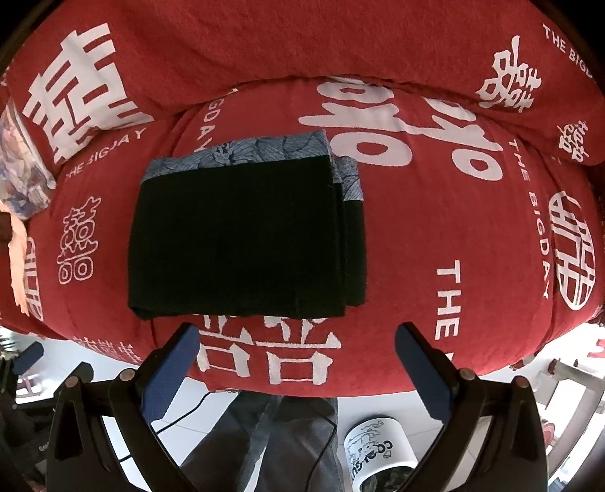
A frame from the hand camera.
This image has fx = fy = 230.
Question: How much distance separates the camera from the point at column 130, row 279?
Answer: 9.4 in

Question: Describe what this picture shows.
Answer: A two-fingered gripper is over a red fabric surface printed with white characters, with a folded dark cloth lying on it and a white container with dark writing on the floor below.

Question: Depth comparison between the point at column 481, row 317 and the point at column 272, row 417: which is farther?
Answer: the point at column 272, row 417

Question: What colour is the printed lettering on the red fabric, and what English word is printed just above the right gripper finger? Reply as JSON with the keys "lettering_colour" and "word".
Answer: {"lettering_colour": "white", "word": "THE"}

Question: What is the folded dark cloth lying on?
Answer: A red fabric with white lettering

